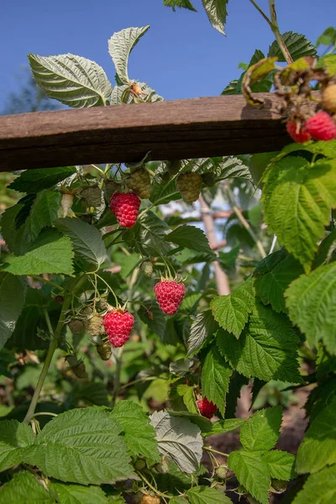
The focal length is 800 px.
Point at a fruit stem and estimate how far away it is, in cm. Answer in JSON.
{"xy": [53, 349], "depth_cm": 52.7}
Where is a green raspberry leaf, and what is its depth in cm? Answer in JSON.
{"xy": [81, 448], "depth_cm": 44.7}
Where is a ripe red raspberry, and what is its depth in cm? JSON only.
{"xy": [118, 327], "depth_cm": 48.9}
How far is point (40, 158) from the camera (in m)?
0.45
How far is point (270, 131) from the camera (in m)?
0.43
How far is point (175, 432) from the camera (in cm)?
51.3
